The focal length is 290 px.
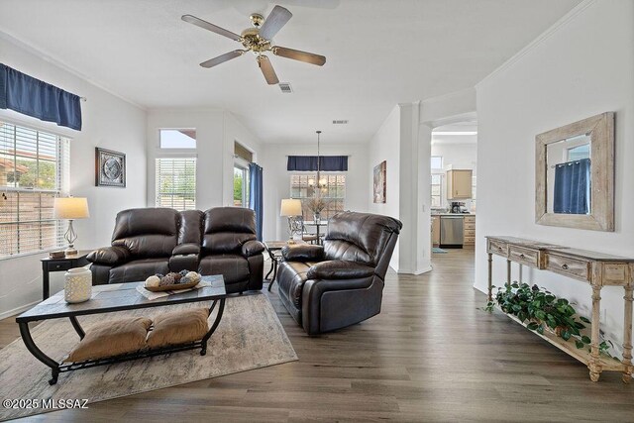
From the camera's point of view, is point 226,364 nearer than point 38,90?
Yes

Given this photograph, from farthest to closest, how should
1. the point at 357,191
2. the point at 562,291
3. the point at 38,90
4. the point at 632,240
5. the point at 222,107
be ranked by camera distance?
the point at 357,191 → the point at 222,107 → the point at 38,90 → the point at 562,291 → the point at 632,240

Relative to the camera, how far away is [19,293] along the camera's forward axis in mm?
3096

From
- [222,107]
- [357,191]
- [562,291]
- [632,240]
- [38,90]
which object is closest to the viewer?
[632,240]

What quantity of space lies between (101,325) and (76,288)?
1.21 feet

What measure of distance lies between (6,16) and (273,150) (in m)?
5.65

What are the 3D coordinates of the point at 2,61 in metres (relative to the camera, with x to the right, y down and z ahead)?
(-3.10, -1.47, 2.87)

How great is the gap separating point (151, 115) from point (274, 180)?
3420 millimetres

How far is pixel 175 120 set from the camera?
17.1ft

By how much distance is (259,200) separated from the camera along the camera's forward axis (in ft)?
23.2

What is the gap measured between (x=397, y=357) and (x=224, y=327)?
156cm

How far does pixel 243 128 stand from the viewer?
243 inches

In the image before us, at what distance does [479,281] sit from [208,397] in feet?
11.9

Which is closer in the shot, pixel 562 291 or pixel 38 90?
pixel 562 291

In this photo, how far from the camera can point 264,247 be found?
3.82 meters

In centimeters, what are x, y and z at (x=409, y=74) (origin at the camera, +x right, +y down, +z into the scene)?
(117, -173, 367)

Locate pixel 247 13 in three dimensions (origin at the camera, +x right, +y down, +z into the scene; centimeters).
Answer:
(-60, -170, 250)

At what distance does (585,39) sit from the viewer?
233 centimetres

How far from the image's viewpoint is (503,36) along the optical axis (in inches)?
110

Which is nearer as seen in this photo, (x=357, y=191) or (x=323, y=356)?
(x=323, y=356)

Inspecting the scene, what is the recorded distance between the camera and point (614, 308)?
2082 millimetres

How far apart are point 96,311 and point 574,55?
13.5ft

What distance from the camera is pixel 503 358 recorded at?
222cm
